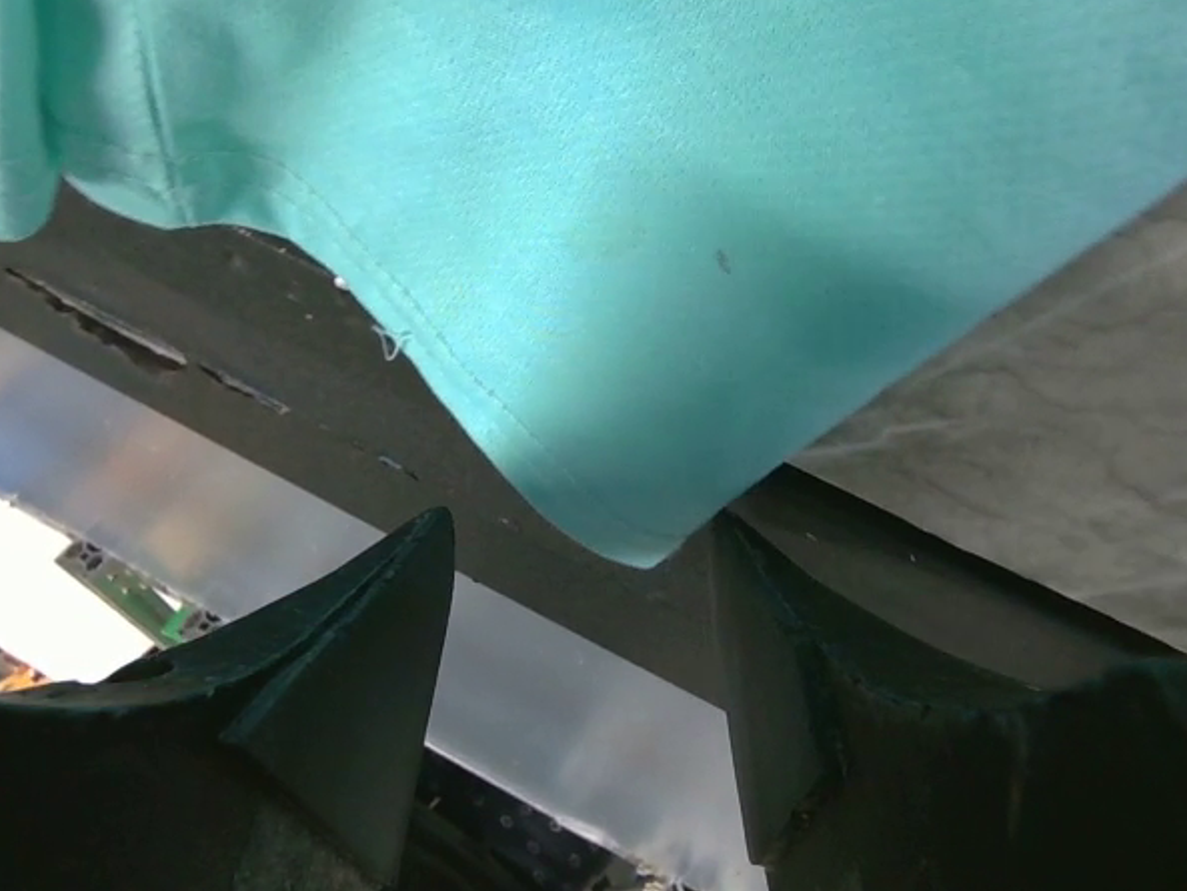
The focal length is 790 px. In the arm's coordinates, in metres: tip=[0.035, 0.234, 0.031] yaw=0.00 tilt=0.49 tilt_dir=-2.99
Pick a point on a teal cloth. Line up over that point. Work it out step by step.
Teal cloth: pixel (659, 205)
Where the gripper would land: (622, 458)
Gap right in the image: about 0.010 m
Gap up in the image: about 0.073 m
Image right, in the arm's axes = (cos(yaw), sin(yaw)) = (cos(0.00), sin(0.00)) = (1.000, 0.000)
Image up, in the arm's axes = (-sin(yaw), cos(yaw)) = (0.000, 1.000)
Move = gap right * image right + gap up * image up = 0.010 * (1.000, 0.000) + 0.073 * (0.000, 1.000) = (0.010, 0.073) m
Target = tip + move = (0.035, 0.234) + (0.010, 0.073) = (0.045, 0.307) m
Distance to move = sqrt(0.010^2 + 0.073^2) = 0.074 m
Lined up before the move (within 0.02 m)? 0.074 >= 0.02, so no
